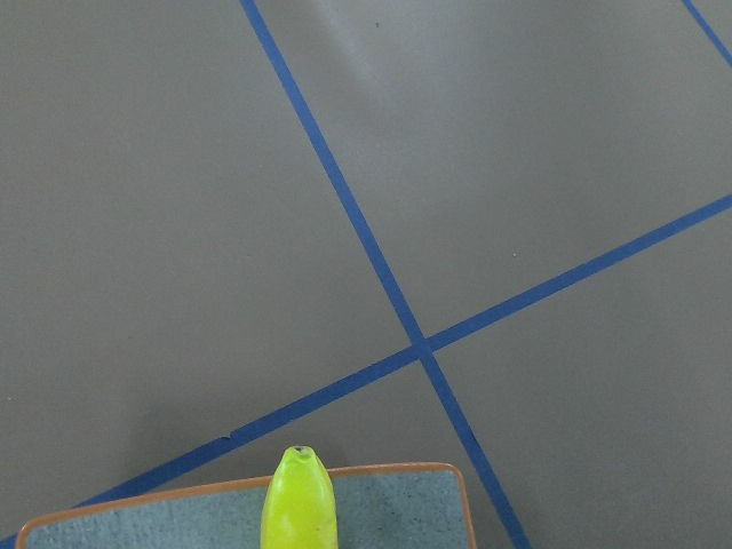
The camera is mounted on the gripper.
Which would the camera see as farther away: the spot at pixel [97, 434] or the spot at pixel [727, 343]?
the spot at pixel [727, 343]

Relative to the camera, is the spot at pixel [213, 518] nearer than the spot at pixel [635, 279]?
yes

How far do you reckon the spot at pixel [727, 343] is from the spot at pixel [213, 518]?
38.1 cm

